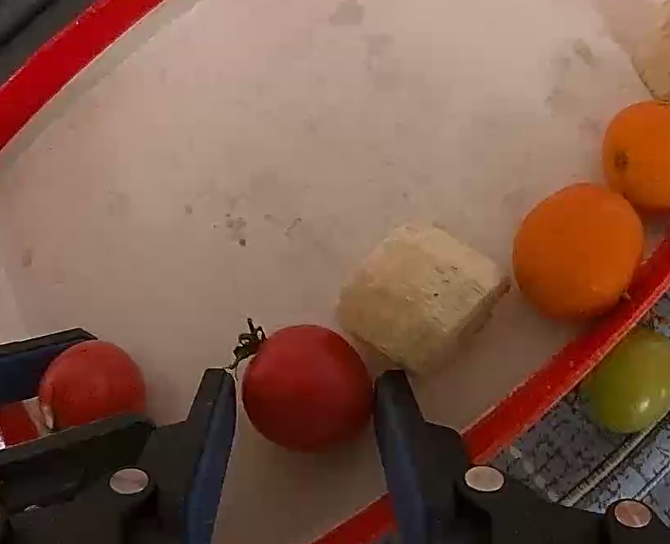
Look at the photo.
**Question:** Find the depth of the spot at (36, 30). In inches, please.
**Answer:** Roughly 26.0 in.

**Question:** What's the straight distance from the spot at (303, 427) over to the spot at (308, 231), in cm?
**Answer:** Around 6.2 cm, point to point.

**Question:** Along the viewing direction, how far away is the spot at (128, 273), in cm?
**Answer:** Looks like 16.3 cm.

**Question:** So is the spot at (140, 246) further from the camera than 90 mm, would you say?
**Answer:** Yes

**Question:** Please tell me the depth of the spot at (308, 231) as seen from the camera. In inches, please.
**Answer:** 6.0 in or so.

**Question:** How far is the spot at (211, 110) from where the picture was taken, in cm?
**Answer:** Maybe 17.4 cm.

